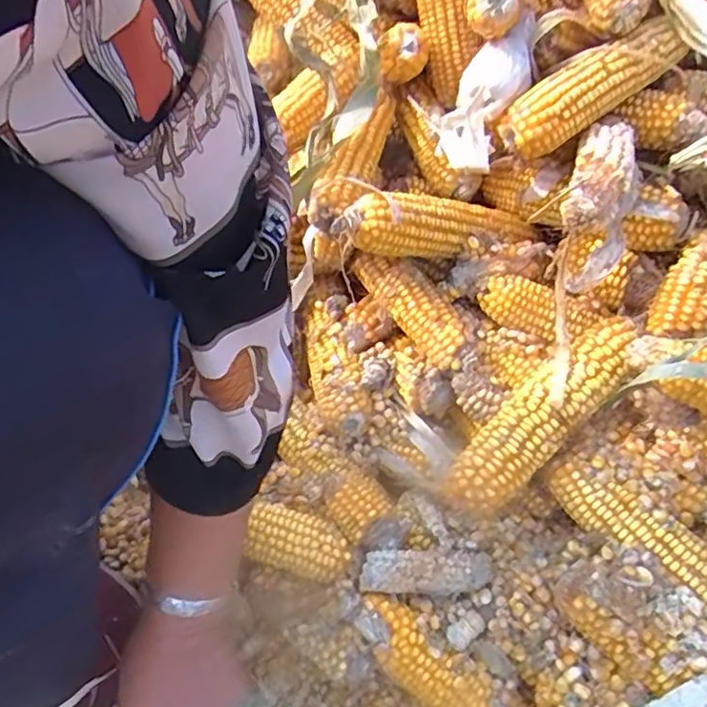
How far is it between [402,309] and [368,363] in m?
0.06

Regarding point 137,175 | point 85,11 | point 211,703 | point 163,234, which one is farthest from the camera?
point 211,703

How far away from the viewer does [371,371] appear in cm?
53.0

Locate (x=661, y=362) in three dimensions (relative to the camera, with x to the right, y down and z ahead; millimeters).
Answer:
(208, 6, 408)

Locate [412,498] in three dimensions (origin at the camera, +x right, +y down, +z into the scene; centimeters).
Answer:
(4.9, 11.9, 49.8)

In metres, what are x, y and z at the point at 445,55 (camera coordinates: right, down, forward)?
(0.080, -0.259, 0.532)

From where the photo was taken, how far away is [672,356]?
0.41 meters

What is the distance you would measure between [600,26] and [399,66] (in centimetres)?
15.7

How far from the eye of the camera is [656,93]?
0.49 metres

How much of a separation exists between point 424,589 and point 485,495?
90mm

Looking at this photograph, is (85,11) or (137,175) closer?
(85,11)

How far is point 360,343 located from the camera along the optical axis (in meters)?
0.55

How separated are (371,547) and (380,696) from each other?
125 millimetres

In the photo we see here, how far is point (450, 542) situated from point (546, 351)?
169mm

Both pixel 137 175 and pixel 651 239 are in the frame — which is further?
pixel 651 239

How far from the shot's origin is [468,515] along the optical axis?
48.3cm

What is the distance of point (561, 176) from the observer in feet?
1.64

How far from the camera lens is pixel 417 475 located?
516 mm

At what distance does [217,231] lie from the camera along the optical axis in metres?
0.26

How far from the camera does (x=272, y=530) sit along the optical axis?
0.49m

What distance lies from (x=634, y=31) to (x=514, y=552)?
396 millimetres

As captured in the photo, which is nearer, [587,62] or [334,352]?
[587,62]

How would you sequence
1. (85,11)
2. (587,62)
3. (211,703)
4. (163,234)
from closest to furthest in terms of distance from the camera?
1. (85,11)
2. (163,234)
3. (211,703)
4. (587,62)
